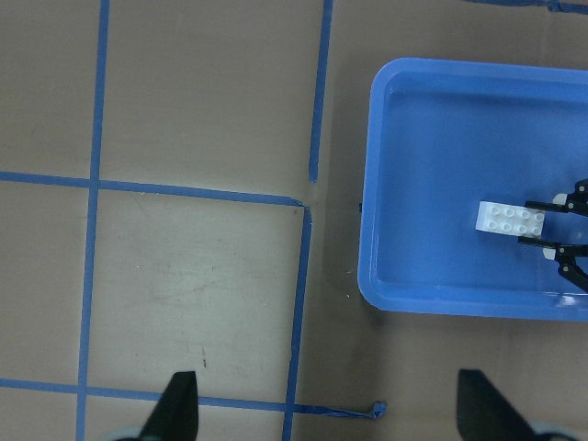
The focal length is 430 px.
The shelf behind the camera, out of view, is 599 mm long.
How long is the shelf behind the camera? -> 599 mm
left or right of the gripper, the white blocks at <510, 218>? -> right
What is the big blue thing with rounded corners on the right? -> It is a shallow blue plastic tray or bin.
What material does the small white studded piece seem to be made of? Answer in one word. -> Plastic
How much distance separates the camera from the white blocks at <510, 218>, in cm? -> ~46.1 cm
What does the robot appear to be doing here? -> It seems to be picking up or placing a small white block with a gripper.
